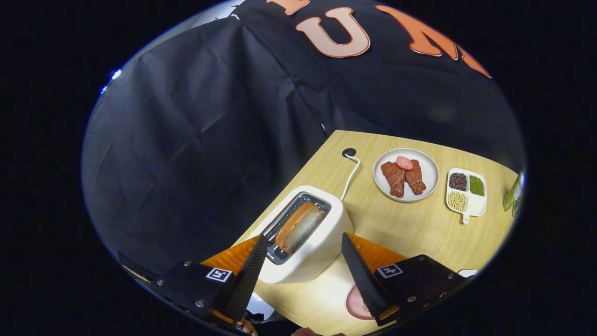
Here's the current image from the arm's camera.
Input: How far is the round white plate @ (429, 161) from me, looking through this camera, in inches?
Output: 13.8 in
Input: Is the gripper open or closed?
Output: The gripper is open.
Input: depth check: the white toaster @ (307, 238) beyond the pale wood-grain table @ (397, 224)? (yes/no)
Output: no
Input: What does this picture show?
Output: A gripper is over a wooden table that holds a toaster with bread in it, a plate of brown meat-like food and a small divided dish.
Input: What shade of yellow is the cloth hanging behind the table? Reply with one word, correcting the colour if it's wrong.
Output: Black
